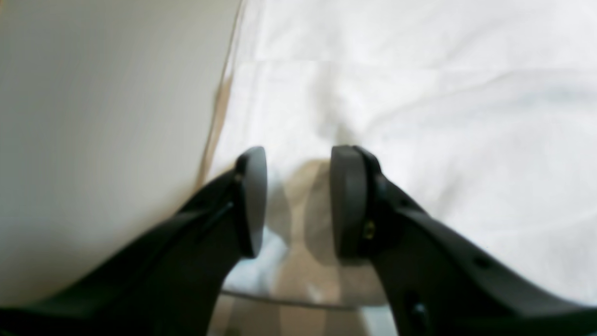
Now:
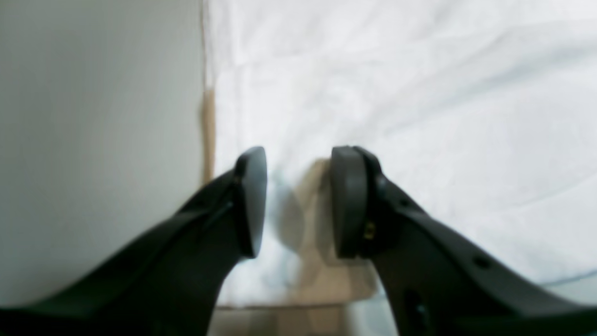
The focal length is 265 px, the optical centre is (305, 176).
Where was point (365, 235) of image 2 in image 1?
on the gripper
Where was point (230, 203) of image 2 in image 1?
on the gripper
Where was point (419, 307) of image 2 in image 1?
on the gripper
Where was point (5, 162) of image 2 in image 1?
out of view
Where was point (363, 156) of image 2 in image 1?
on the gripper
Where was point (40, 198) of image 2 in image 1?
out of view
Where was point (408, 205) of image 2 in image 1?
on the gripper
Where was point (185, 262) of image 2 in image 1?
on the gripper
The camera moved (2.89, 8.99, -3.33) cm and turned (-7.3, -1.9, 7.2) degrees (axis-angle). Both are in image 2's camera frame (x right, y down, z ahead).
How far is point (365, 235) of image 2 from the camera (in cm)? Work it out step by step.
Match in image 1: it moves with the camera, so can't triangulate
Depth by eye ≈ 9.4 cm
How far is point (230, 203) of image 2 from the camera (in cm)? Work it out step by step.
Match in image 1: it moves with the camera, so can't triangulate
Depth by eye ≈ 8.8 cm
